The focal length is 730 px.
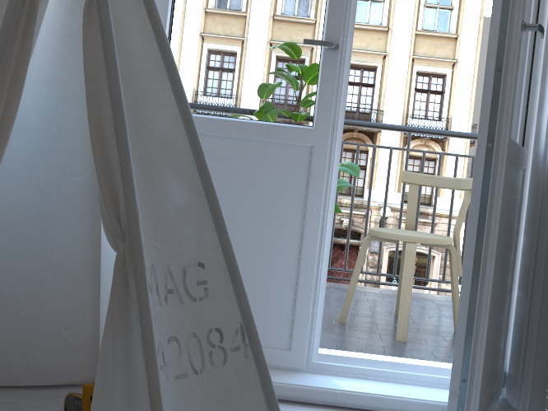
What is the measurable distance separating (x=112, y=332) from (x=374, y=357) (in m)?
1.52

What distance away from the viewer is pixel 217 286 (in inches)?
59.9

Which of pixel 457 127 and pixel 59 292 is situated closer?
pixel 59 292

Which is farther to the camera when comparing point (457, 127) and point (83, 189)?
point (457, 127)

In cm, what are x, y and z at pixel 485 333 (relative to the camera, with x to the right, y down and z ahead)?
(50, 30, 171)

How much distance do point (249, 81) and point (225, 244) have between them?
91 centimetres

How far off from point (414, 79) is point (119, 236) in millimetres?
23791

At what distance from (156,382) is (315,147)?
1.22 metres

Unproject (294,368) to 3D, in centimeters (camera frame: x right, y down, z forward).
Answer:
(6, 52, 233)

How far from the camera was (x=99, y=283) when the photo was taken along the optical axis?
204cm

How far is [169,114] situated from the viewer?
4.97 ft

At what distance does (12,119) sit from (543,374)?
162cm

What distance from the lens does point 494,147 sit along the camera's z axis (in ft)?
5.60

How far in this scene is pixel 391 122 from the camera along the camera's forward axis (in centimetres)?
2421

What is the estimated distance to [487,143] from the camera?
5.62 ft

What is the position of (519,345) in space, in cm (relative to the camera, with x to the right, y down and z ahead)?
(73, 42, 217)

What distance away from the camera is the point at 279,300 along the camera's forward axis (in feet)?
7.63

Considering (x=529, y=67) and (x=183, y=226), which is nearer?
(x=183, y=226)

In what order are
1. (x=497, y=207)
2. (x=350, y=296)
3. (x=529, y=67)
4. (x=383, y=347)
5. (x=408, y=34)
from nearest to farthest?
(x=497, y=207), (x=529, y=67), (x=383, y=347), (x=350, y=296), (x=408, y=34)

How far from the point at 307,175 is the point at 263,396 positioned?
905 millimetres

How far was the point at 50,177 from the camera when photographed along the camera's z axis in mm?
1819

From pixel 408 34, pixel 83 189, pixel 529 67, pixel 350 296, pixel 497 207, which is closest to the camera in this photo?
pixel 497 207

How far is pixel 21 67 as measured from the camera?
1351 mm
